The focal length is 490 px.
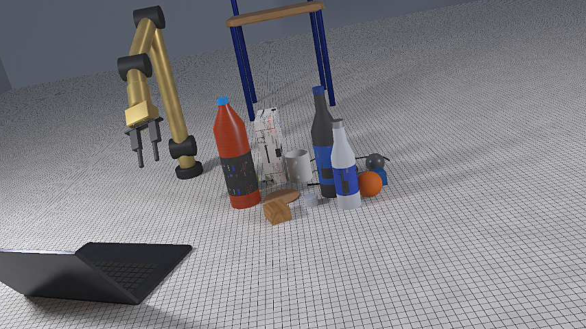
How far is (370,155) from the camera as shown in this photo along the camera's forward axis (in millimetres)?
1444

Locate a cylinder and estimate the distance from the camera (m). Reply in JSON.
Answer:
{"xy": [311, 200], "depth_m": 1.306}

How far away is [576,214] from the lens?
3.447 ft

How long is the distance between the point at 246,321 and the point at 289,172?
649mm

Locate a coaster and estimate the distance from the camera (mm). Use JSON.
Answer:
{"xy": [283, 195], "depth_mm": 1414}

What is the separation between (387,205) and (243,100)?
66.04 inches

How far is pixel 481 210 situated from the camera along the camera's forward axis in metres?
1.136

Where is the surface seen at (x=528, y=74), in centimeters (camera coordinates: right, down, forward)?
(104.6, -40.1, 220.1)

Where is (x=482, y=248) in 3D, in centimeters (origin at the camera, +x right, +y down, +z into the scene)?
(38.2, 16.9, 99.3)

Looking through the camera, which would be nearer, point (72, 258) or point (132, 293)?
point (72, 258)

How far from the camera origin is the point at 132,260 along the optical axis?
1183 mm

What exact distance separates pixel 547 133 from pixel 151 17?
126.7cm

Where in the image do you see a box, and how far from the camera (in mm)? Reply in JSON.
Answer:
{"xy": [271, 145], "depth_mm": 1473}

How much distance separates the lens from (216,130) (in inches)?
51.80

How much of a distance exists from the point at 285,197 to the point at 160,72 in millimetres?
597

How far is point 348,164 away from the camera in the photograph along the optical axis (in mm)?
1218

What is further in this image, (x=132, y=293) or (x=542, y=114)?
(x=542, y=114)

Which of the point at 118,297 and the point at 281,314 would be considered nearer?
the point at 281,314

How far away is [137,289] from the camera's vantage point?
1.056 metres

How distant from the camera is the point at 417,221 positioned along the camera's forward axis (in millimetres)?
1144

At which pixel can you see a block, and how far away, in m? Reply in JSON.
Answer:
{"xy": [276, 212], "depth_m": 1.246}
